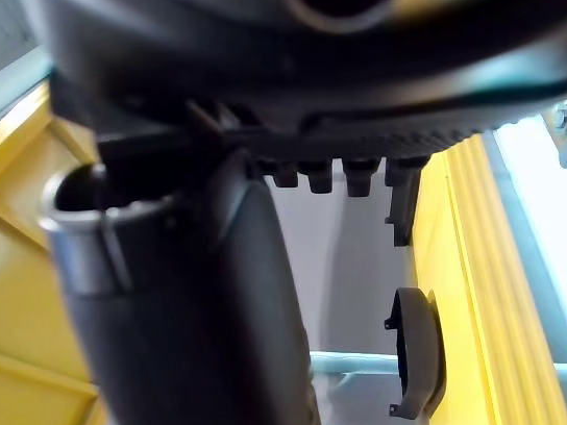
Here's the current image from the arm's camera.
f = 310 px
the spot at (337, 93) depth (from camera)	2.1 in
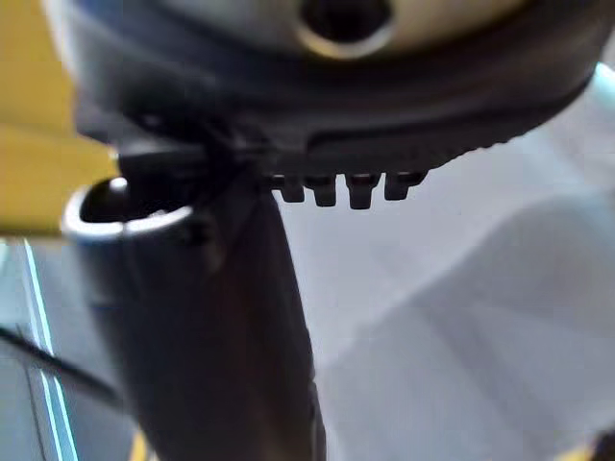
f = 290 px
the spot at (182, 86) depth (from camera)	1.7 in
